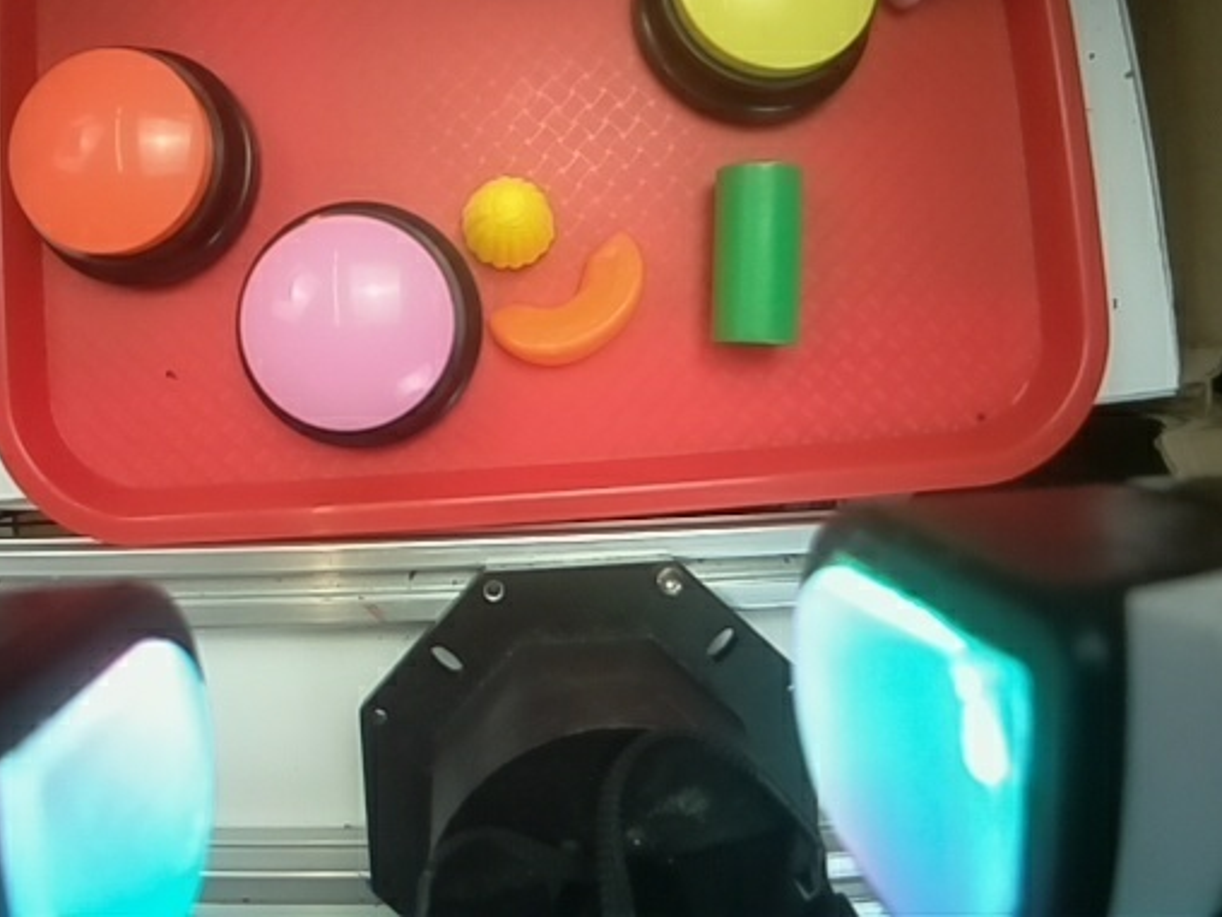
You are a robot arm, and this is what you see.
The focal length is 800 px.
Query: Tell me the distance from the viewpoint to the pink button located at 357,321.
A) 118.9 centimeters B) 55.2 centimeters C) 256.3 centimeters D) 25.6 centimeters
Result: D)
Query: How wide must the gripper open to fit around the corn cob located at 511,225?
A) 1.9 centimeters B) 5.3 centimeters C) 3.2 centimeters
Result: C)
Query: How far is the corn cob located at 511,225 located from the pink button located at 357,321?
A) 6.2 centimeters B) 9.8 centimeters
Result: A)
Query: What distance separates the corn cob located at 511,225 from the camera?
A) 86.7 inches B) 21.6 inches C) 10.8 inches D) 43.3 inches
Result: C)
